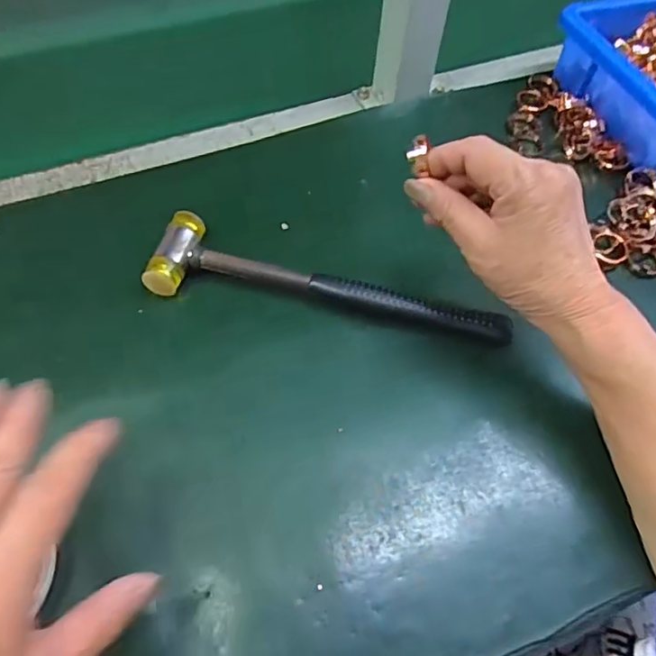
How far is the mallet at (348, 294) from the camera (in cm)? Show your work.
Opposite edges: (144, 269), (512, 322)
Actual span ≈ 24.7 cm
Span in the image = √((512 - 144)² + (322 - 269)²) = 372 px
Focal length ≈ 560 px
Distance from the camera = focal length × actual span / span in the image = 560 × 24.7 / 372 = 37.2 cm
